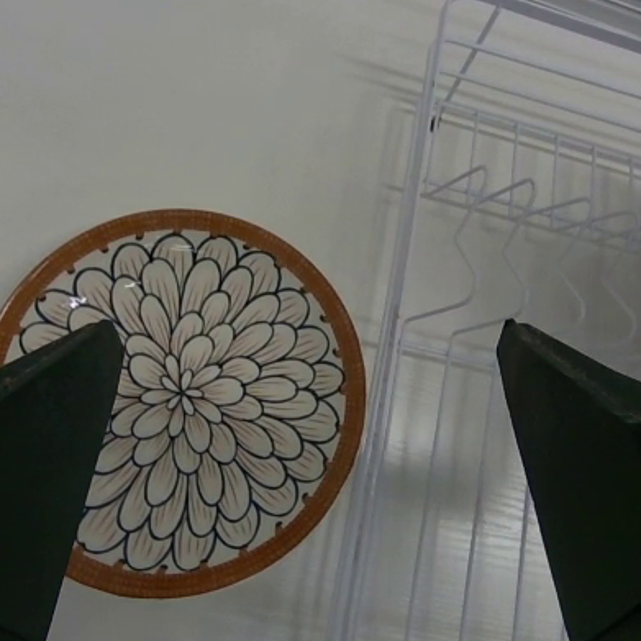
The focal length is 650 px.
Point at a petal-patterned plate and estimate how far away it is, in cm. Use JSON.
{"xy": [231, 445], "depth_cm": 36.6}
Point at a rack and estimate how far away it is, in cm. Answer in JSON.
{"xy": [569, 184], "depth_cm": 47.5}
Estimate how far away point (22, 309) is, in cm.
34.2
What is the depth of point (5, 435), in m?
0.098
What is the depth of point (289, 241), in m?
0.416
